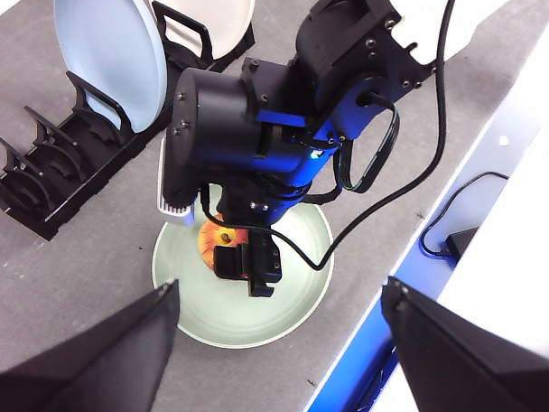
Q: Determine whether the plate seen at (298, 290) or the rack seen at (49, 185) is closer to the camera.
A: plate
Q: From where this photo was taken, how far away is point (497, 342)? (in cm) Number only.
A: 8.7
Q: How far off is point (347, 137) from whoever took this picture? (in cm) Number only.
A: 26.2
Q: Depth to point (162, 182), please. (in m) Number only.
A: 0.305
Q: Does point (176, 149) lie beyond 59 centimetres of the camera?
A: No.
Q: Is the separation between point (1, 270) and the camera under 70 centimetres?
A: Yes.
